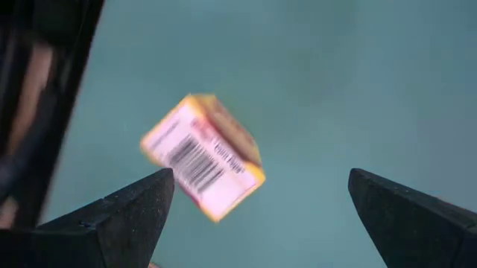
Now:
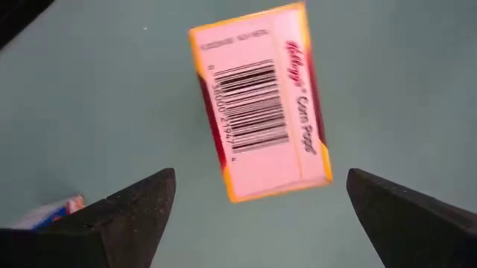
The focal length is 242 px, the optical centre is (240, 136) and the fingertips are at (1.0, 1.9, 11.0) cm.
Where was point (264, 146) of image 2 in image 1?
[213, 182]
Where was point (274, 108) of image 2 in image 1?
[205, 159]
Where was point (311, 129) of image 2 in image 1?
[233, 159]
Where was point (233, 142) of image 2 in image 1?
[196, 187]
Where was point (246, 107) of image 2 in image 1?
[191, 166]
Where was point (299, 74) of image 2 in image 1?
[208, 133]
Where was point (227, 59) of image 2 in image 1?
[167, 146]
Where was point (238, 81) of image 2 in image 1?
[180, 154]
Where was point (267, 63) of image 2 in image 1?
[188, 137]
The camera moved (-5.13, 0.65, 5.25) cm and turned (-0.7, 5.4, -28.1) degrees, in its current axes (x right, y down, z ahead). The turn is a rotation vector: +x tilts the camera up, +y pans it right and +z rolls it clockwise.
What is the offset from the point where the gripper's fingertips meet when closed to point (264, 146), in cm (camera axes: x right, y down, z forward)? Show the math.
Same point in image 1: (213, 182)
Lens distortion: small
Corrected for the turn = (213, 182) rotated by (0.7, -5.4, 28.1) degrees = (172, 156)
Disparity in x = 172 − 264 = -92 px
Pixels from centre = 172 − 240 = -68 px
Depth = (focal length × move right − pixels from centre × move ahead) / disparity = (242 × (-5.13) − (-68) × 5.25) / (-92) = (-1241.46 − (-357)) / (-92) = -884.46 / (-92) = 9.6 cm
Right of the camera = (x − centre x) × depth / focal length = (264 − 240) × 9.6 / 242 = 1.0 cm
Down from the camera = (y − centre y) × depth / focal length = (146 − 136) × 9.6 / 242 = 0.4 cm
From the fingertips = (right, down, depth) − fingertips = (1.0, 0.4, 9.6) − (1.0, 1.9, 11.0) = (0.0, -1.5, -1.4) cm
Would the fingertips close on that exact spot? no
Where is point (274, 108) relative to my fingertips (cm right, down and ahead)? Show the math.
Same point in image 1: (205, 159)
Lens distortion: small
Corrected for the turn = (205, 159) rotated by (0.7, -5.4, 28.1) degrees = (176, 131)
Disparity in x = 176 − 274 = -98 px
Pixels from centre = 176 − 240 = -64 px
Depth = (focal length × move right − pixels from centre × move ahead) / disparity = (242 × (-5.13) − (-64) × 5.25) / (-98) = (-1241.46 − (-336)) / (-98) = -905.46 / (-98) = 9.2 cm
Right of the camera = (x − centre x) × depth / focal length = (274 − 240) × 9.2 / 242 = 1.3 cm
Down from the camera = (y − centre y) × depth / focal length = (108 − 136) × 9.2 / 242 = -1.1 cm
From the fingertips = (right, down, depth) − fingertips = (1.3, -1.1, 9.2) − (1.0, 1.9, 11.0) = (0.3, -3.0, -1.8) cm
Would the fingertips close on that exact spot? no
